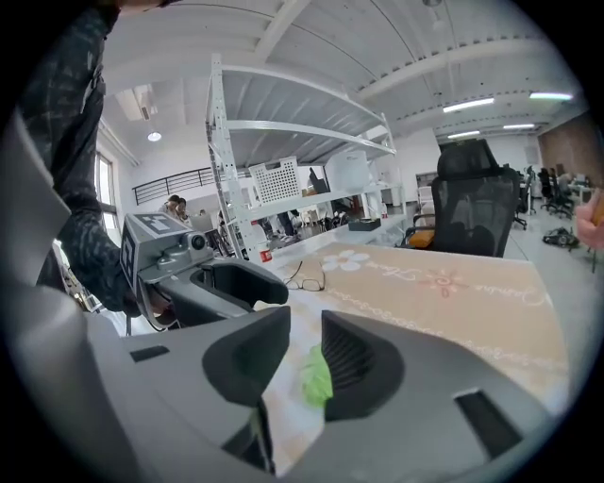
**Compared with the surface at (x=260, y=243), is the surface at (x=414, y=218) closer to the camera?**
No

**Between the surface at (x=371, y=134) and the surface at (x=414, y=218), what's the distance? Use meters. No need to be exact.**
The segment joining the surface at (x=371, y=134) and the surface at (x=414, y=218) has a length of 4.0 metres.

**Please estimate how far the surface at (x=190, y=248) lies from the surface at (x=365, y=221). Use meters. No need to be exact.**
Measured in 3D, the distance from the surface at (x=190, y=248) to the surface at (x=365, y=221) is 1.4 metres.

**Judging from the image, how far is the surface at (x=377, y=202) from the surface at (x=203, y=246)? Use meters. No need to be exact.**
In the real scene, the surface at (x=377, y=202) and the surface at (x=203, y=246) are separated by 2.3 metres, point to point.

